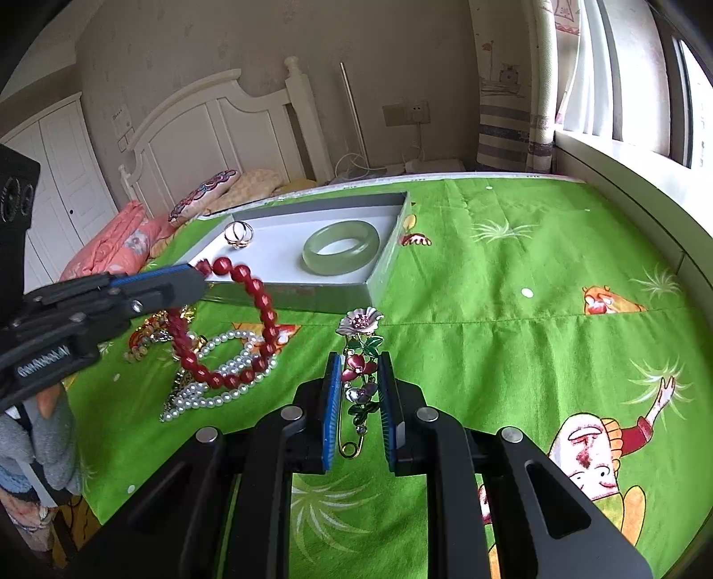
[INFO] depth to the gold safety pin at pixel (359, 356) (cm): 12.5
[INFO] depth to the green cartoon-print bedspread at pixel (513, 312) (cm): 17.2
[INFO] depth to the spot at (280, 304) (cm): 23.0
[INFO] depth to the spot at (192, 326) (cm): 24.8
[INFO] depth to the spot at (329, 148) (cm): 102.7
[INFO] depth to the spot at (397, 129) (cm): 92.4
